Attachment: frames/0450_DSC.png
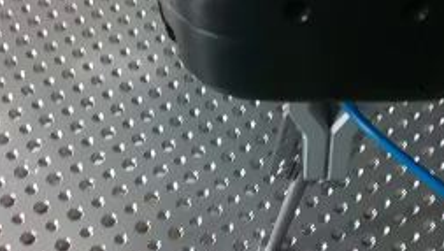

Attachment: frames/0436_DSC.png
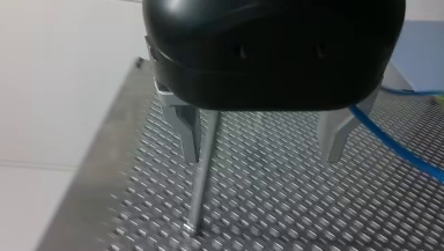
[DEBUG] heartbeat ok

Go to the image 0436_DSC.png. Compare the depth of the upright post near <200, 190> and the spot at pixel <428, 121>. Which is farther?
The spot at pixel <428, 121>.
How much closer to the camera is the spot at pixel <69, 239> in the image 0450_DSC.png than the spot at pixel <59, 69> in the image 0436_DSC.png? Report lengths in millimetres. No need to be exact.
882 mm.
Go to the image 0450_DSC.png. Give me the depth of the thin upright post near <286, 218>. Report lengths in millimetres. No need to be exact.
About 271 mm.
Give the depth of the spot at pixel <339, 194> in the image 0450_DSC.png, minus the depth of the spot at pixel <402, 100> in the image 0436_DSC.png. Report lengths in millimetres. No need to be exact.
-415 mm.
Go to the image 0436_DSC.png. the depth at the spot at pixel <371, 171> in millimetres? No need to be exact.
About 484 mm.
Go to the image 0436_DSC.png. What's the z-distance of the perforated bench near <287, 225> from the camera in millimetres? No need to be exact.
About 365 mm.
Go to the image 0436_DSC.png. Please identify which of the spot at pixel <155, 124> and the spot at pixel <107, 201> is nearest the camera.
The spot at pixel <107, 201>.
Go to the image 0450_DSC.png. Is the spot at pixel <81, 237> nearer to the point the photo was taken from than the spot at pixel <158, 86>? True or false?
True.
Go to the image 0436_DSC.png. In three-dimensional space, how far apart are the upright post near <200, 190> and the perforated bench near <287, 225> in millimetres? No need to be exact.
About 111 mm.
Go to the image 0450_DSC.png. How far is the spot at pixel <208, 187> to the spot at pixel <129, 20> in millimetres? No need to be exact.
About 154 mm.
